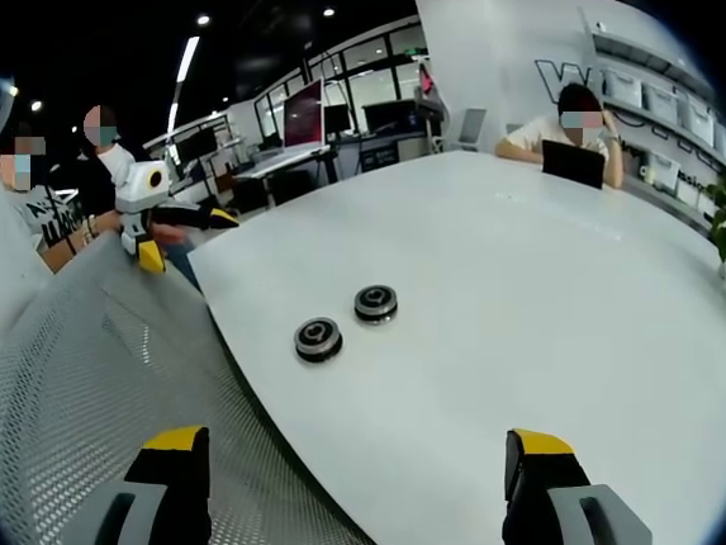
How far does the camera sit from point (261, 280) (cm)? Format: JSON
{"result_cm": 36.2}
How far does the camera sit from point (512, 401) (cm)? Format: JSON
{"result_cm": 16.0}
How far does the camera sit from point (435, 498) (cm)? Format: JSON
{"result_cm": 11.4}
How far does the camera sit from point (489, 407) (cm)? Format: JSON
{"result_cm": 16.1}
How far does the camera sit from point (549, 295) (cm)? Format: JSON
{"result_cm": 24.5}
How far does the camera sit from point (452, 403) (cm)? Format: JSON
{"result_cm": 17.0}
